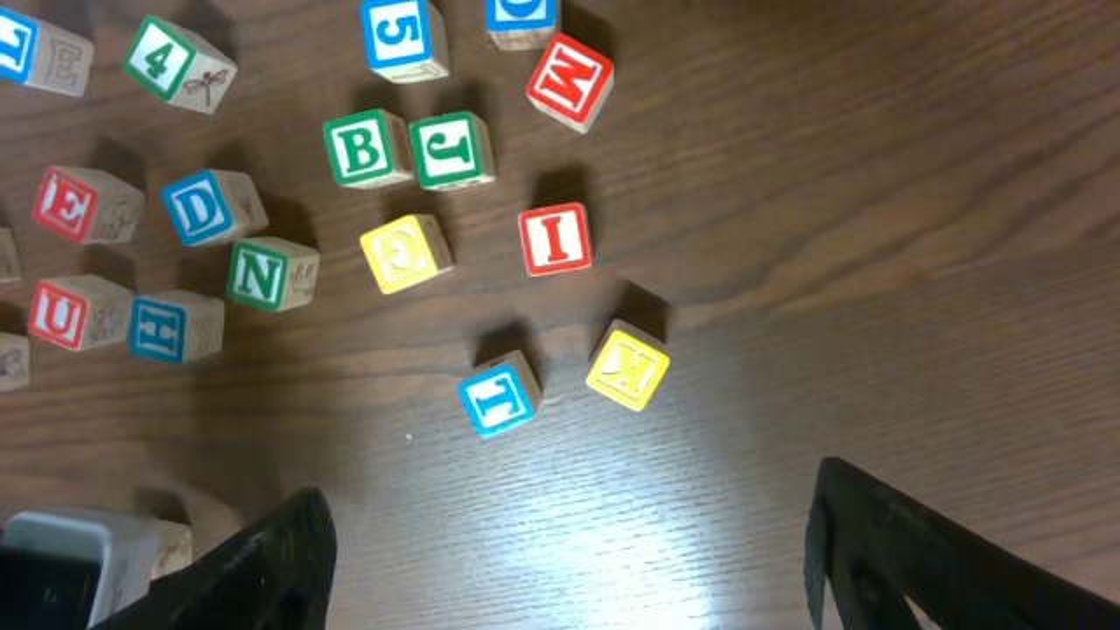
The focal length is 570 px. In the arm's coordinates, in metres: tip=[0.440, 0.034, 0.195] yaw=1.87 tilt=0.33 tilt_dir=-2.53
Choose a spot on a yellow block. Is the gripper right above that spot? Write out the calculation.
Yellow block: pixel (632, 364)
Spot straight below the gripper: (597, 340)
Error right in the image ≈ 0.017 m
Error up in the image ≈ -0.008 m
Image right, in the arm's axes = (cos(yaw), sin(yaw)) = (cos(1.87), sin(1.87)) = (-0.295, 0.956)
Image up, in the arm's axes = (-sin(yaw), cos(yaw)) = (-0.956, -0.295)
Move = error right × image right + error up × image up = 0.017 × (-0.295, 0.956) + (-0.008) × (-0.956, -0.295) = (0.003, 0.019) m
Target = tip + move = (0.440, 0.034) + (0.003, 0.019) = (0.443, 0.053) m
Length of the move = √(0.003² + 0.019²) = 0.019 m
Lined up (within 0.02 m)? 0.019 < 0.02, so yes
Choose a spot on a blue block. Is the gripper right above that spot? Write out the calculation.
Blue block: pixel (492, 392)
Spot straight below the gripper: (597, 340)
Error right in the image ≈ -0.049 m
Error up in the image ≈ -0.025 m
Image right, in the arm's axes = (cos(yaw), sin(yaw)) = (cos(1.87), sin(1.87)) = (-0.295, 0.956)
Image up, in the arm's axes = (-sin(yaw), cos(yaw)) = (-0.956, -0.295)
Move = error right × image right + error up × image up = -0.049 × (-0.295, 0.956) + (-0.025) × (-0.956, -0.295) = (0.038, -0.039) m
Target = tip + move = (0.440, 0.034) + (0.038, -0.039) = (0.478, -0.005) m
Length of the move = √(0.038² + (-0.039)²) = 0.054 m
Lined up (within 0.02 m)? 0.054 ≥ 0.02, so no
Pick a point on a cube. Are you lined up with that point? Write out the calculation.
Cube: pixel (184, 70)
Spot straight below the gripper: (597, 340)
Error right in the image ≈ -0.196 m
Error up in the image ≈ 0.127 m
Image right, in the arm's axes = (cos(yaw), sin(yaw)) = (cos(1.87), sin(1.87)) = (-0.295, 0.956)
Image up, in the arm's axes = (-sin(yaw), cos(yaw)) = (-0.956, -0.295)
Move = error right × image right + error up × image up = -0.196 × (-0.295, 0.956) + 0.127 × (-0.956, -0.295) = (-0.064, -0.225) m
Target = tip + move = (0.440, 0.034) + (-0.064, -0.225) = (0.376, -0.191) m
Length of the move = √((-0.064)² + (-0.225)²) = 0.234 m
Lined up (within 0.02 m)? 0.234 ≥ 0.02, so no
